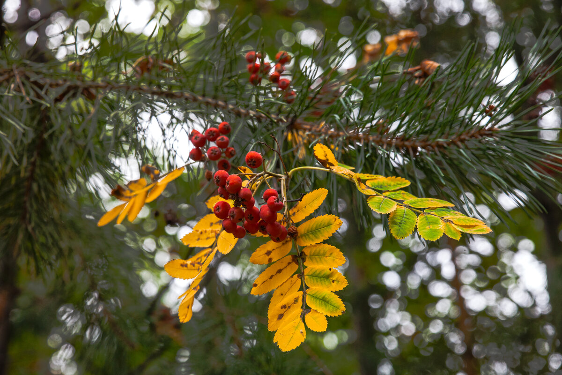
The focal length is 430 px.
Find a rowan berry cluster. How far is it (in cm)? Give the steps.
Location: (247, 205)
Opposite edges: (222, 170), (275, 241)
Span in pixels = √((275 − 222)² + (241 − 170)²) = 89 px
Physical span ≈ 4.9 cm
Distance = focal length × physical span ÷ span in pixels = 430 × 4.9 ÷ 89 = 23.7 cm
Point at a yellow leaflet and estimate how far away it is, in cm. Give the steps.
Location: (187, 265)
Opposite edges: (168, 273), (211, 251)
Span in pixels = √((211 − 168)² + (273 − 251)²) = 48 px
Physical span ≈ 2.8 cm
Distance = focal length × physical span ÷ span in pixels = 430 × 2.8 ÷ 48 = 25.1 cm
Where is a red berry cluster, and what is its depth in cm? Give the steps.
Location: (213, 149)
Opposite edges: (189, 136), (235, 154)
Span in pixels = √((235 − 189)² + (154 − 136)²) = 49 px
Physical span ≈ 3.4 cm
Distance = focal length × physical span ÷ span in pixels = 430 × 3.4 ÷ 49 = 29.8 cm
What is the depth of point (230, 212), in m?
0.24
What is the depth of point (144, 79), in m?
0.34
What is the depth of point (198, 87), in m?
0.35
